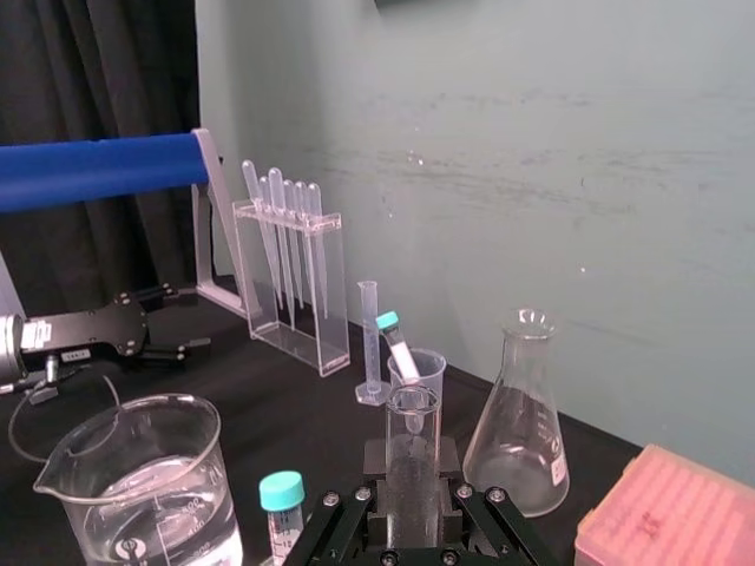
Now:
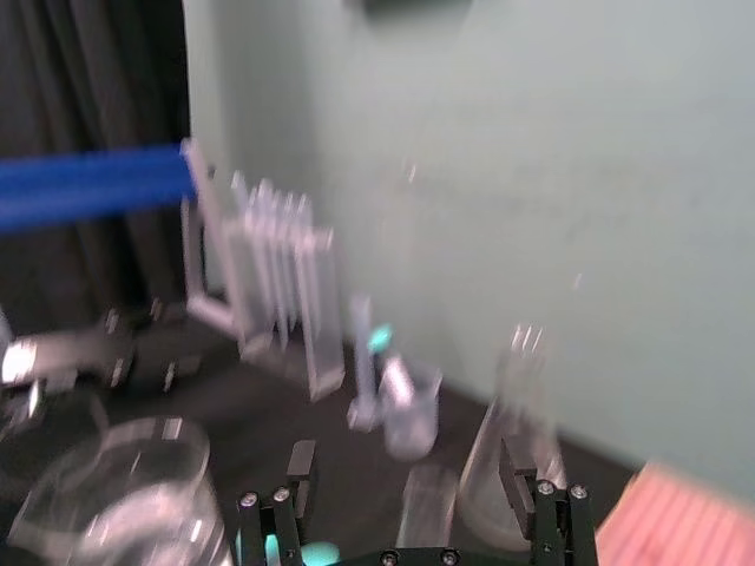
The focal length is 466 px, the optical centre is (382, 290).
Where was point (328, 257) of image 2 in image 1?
[336, 242]
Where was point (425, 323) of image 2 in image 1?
[430, 312]
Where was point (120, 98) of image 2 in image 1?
[131, 84]
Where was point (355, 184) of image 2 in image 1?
[363, 173]
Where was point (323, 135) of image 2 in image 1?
[331, 123]
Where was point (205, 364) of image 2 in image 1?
[214, 346]
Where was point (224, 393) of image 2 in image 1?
[233, 373]
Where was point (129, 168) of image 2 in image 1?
[140, 152]
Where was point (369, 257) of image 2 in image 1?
[376, 246]
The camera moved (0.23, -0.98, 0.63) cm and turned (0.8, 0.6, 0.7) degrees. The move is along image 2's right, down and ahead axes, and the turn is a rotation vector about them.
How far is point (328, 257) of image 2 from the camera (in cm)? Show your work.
In image 1: (336, 242)
Lens distortion: small
Corrected for the turn = (336, 242) rotated by (-0.8, -0.6, -0.7) degrees = (331, 249)
Parallax in y = 249 - 257 = -8 px, too small to triangulate
Estimated depth: about 52.3 cm
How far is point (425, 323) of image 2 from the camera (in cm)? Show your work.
In image 1: (430, 312)
Lens distortion: small
Corrected for the turn = (430, 312) rotated by (-0.8, -0.6, -0.7) degrees = (425, 318)
Parallax in y = 318 - 323 = -5 px, too small to triangulate
Estimated depth: about 99.9 cm
